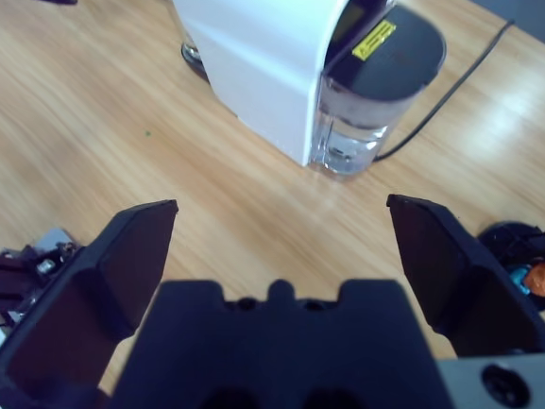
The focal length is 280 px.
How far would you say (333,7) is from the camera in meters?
0.19

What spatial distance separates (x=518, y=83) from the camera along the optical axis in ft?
1.33

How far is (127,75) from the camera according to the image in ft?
1.48

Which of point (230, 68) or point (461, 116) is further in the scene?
point (461, 116)

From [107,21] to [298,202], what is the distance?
1.500 ft

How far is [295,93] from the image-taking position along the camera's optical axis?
0.861 ft

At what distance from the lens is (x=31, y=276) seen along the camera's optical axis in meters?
0.31

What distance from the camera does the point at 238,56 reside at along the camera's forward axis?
285 millimetres

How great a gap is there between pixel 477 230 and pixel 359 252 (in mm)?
153

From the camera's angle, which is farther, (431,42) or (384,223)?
(384,223)

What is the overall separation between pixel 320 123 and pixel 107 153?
30.9cm

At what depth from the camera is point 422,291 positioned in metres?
0.09

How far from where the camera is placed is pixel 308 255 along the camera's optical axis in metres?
0.35

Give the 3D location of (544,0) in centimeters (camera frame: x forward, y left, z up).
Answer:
(143.3, -149.2, 112.7)

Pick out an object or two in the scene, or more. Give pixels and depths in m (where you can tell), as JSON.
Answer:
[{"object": "clear water tank", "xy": [377, 90]}, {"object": "black wire capsule holder", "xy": [513, 246]}, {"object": "white coffee machine", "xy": [258, 42], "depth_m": 0.249}]

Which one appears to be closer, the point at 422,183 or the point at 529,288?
the point at 529,288

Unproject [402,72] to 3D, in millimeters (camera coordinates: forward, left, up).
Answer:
(221, -103, 104)

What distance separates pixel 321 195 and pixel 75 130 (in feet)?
1.21
